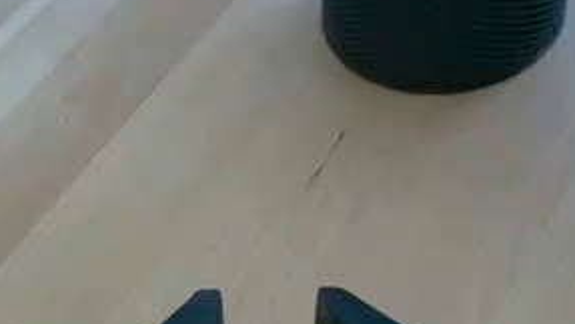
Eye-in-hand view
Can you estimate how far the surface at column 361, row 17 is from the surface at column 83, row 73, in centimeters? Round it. Roughly 11 cm.
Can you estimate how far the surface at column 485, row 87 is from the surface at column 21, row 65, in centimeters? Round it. Roughly 18 cm.
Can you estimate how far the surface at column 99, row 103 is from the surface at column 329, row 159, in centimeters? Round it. Roughly 9 cm.
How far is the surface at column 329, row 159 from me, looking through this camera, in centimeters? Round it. Roughly 22 cm.
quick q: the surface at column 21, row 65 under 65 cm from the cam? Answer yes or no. Yes.
